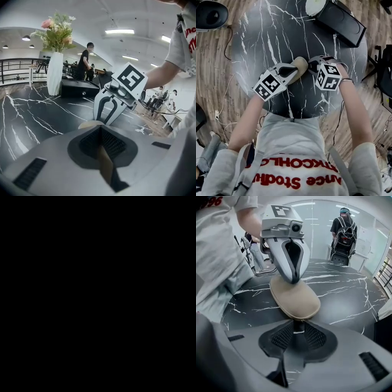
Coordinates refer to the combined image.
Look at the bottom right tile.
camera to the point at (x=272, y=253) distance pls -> 8.9 cm
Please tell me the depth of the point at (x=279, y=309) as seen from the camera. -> 14.9 cm
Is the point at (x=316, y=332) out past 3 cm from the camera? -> yep
